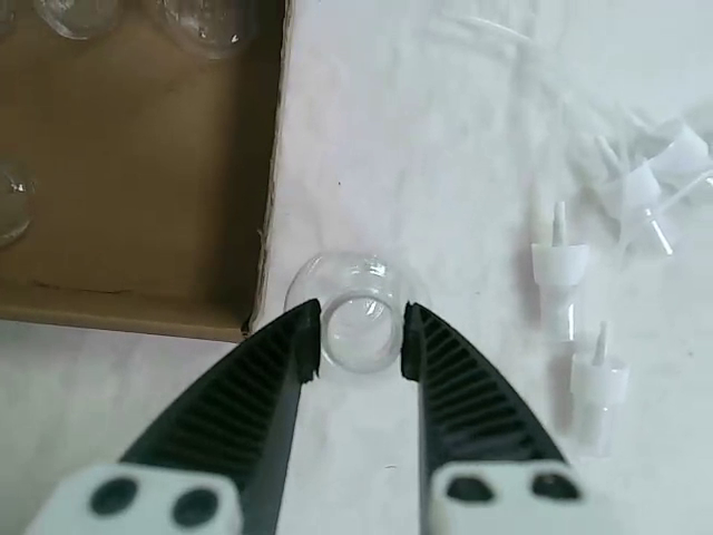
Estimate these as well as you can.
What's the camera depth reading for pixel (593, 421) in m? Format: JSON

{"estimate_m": 0.233}

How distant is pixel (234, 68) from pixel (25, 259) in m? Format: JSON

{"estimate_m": 0.119}

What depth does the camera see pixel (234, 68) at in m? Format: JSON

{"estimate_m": 0.219}

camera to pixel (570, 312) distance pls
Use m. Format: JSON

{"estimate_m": 0.234}

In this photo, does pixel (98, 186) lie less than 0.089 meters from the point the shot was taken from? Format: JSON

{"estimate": false}

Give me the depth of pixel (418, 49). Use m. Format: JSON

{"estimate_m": 0.230}

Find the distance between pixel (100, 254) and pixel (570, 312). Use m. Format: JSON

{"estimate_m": 0.210}

